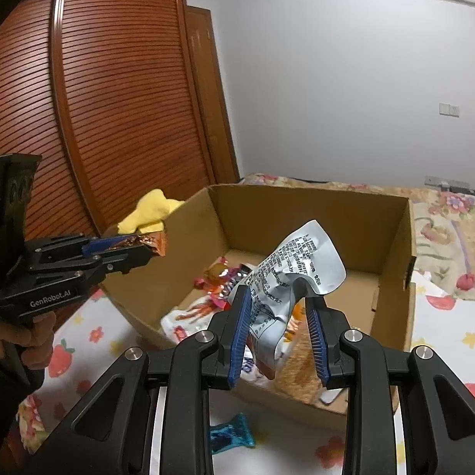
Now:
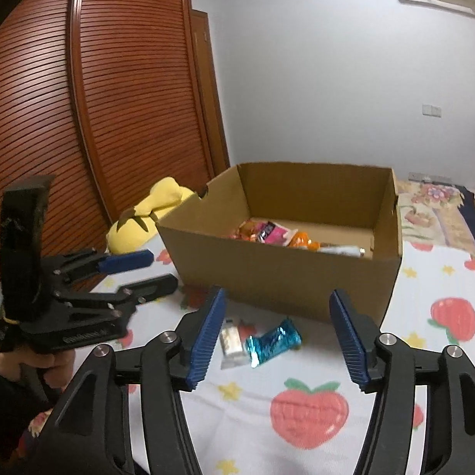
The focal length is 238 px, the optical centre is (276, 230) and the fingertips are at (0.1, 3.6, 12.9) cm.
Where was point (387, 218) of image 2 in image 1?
[398, 263]
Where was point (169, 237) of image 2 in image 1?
[119, 293]
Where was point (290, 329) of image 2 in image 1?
[242, 428]
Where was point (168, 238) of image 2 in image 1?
[118, 294]
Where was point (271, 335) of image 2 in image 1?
[219, 430]
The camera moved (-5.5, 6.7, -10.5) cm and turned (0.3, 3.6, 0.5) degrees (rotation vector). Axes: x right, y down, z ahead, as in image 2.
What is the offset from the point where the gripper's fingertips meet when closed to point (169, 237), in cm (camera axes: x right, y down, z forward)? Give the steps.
Same point in image 1: (119, 293)
Lens distortion: too large to triangulate
Depth by eye ≈ 30.4 cm
Right of the camera ≈ -14.7 cm
Down from the camera ≈ 0.9 cm
Offset = (right, down, depth) − fingertips = (-14.7, 0.9, 30.4) − (0.1, 3.6, 12.9) = (-14.8, -2.7, 17.5) cm
Between the fingers? no
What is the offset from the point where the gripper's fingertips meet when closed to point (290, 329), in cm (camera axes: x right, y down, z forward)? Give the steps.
Same point in image 1: (242, 428)
Lens distortion: too large to triangulate
Depth by eye ≈ 26.5 cm
Right of the camera ≈ 1.6 cm
Down from the camera ≈ 11.7 cm
Offset = (right, down, depth) − fingertips = (1.6, 11.7, 26.5) − (0.1, 3.6, 12.9) = (1.5, 8.1, 13.6) cm
Between the fingers? no
